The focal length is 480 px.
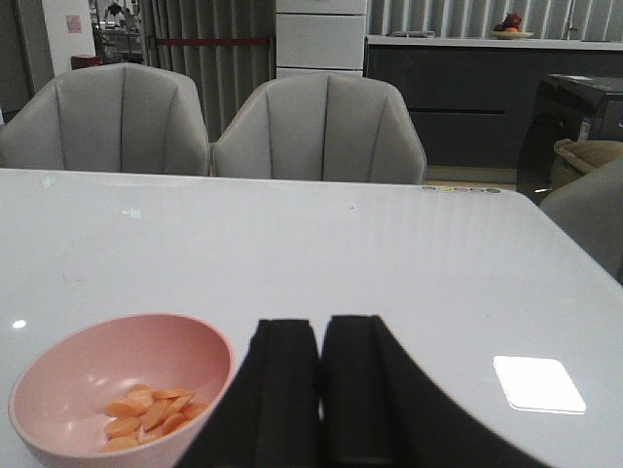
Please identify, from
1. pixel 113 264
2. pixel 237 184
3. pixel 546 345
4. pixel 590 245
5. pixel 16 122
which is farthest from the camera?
pixel 16 122

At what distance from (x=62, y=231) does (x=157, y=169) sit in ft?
1.75

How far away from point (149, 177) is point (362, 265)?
1.594 feet

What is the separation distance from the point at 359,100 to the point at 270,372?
3.544ft

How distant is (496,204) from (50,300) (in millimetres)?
644

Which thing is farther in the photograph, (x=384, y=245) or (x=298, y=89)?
(x=298, y=89)

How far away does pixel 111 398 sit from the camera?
350 millimetres

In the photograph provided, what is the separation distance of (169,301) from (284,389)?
435mm

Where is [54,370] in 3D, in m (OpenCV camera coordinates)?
(-0.172, 0.099, 0.326)

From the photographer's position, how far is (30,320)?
459 millimetres

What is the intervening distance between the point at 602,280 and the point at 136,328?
0.50 meters

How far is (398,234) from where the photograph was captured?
0.66 metres

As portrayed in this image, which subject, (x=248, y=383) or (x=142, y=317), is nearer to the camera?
(x=248, y=383)

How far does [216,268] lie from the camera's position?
0.56 metres

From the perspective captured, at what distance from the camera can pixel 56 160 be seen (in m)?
1.15

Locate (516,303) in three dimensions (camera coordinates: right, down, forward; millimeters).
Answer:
(216, 84, 503)

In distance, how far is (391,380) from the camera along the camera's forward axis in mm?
86

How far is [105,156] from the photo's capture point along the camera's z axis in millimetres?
1186

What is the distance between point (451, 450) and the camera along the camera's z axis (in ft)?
0.22

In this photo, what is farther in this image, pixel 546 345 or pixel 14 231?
pixel 14 231

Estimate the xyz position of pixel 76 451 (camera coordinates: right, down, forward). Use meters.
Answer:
(-0.149, 0.147, 0.310)

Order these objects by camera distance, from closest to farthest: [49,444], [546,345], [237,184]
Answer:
1. [49,444]
2. [546,345]
3. [237,184]

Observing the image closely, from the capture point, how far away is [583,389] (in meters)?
0.39
